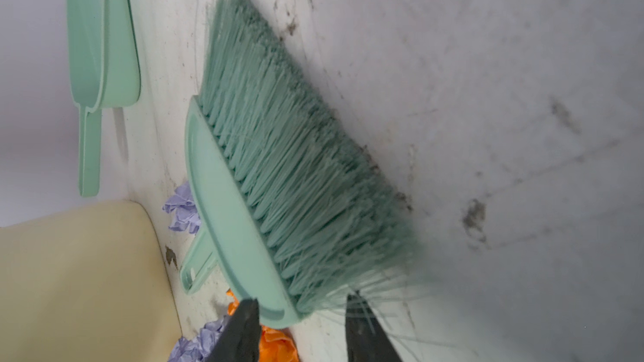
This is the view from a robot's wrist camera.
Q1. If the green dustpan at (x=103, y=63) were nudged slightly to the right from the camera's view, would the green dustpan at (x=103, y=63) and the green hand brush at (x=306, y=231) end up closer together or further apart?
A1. closer together

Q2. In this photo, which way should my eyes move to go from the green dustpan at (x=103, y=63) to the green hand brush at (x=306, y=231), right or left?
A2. right

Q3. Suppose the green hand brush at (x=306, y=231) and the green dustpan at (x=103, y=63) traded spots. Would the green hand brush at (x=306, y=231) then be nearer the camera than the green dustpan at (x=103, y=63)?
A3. no

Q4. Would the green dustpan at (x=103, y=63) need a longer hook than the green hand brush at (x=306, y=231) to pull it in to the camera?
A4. yes

